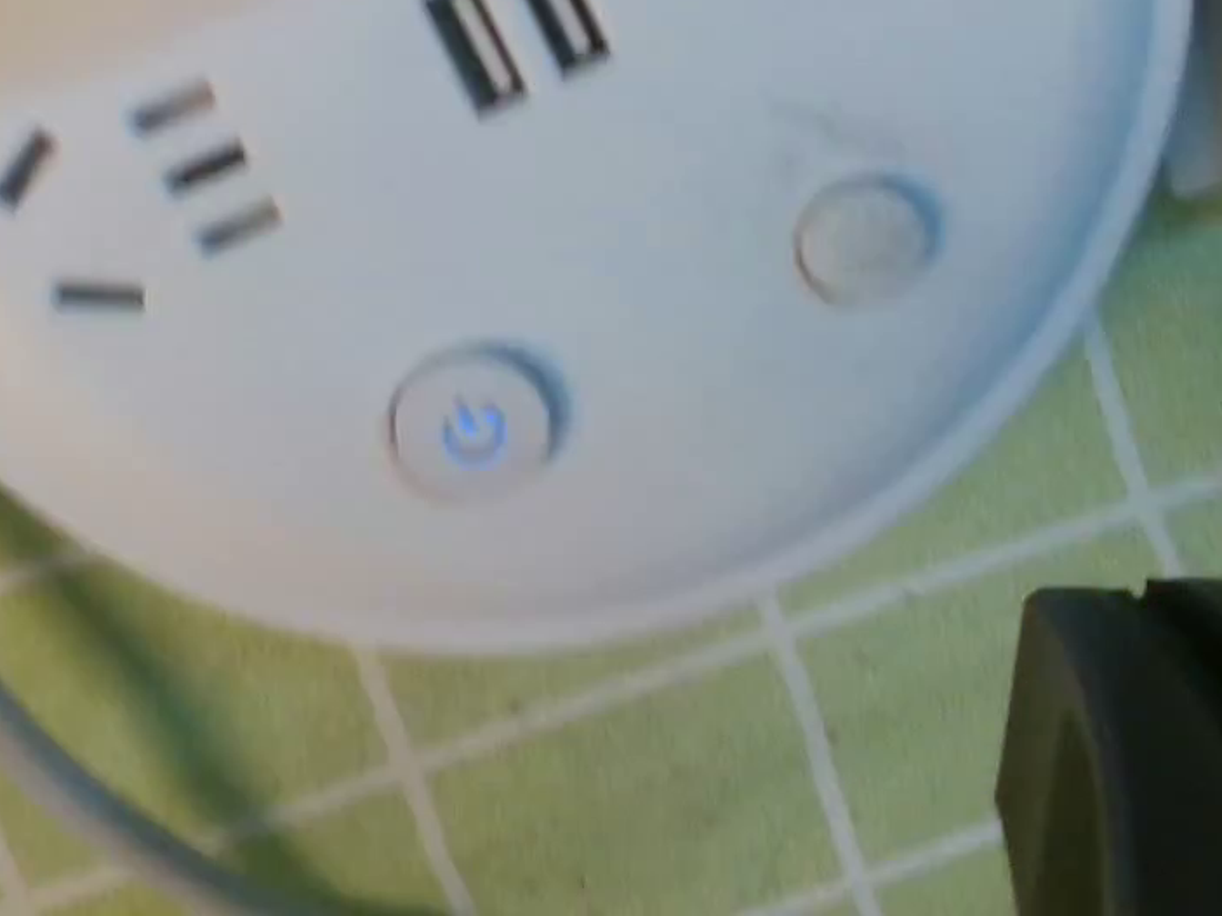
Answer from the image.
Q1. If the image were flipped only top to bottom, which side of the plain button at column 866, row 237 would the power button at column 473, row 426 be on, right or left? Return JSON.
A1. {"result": "left"}

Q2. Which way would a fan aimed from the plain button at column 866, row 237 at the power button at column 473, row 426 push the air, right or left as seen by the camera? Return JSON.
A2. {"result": "left"}

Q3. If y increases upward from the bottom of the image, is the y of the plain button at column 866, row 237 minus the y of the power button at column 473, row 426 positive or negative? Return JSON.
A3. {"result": "positive"}

